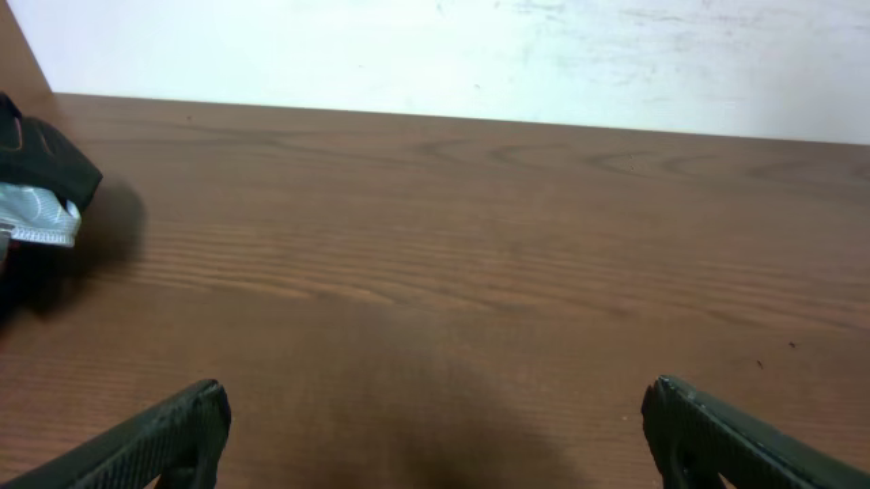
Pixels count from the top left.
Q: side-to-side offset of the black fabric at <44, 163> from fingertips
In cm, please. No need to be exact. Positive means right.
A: -26
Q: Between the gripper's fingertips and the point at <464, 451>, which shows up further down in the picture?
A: the point at <464, 451>
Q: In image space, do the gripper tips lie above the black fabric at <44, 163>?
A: no
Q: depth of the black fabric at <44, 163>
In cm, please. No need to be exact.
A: 28
